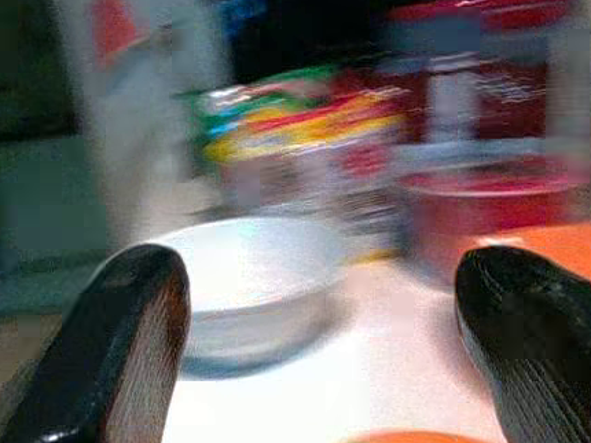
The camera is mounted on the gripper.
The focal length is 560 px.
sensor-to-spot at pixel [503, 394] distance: 88 millimetres
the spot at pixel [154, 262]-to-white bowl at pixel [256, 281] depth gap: 335 millimetres
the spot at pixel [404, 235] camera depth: 484 millimetres
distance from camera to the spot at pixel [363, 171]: 461 millimetres
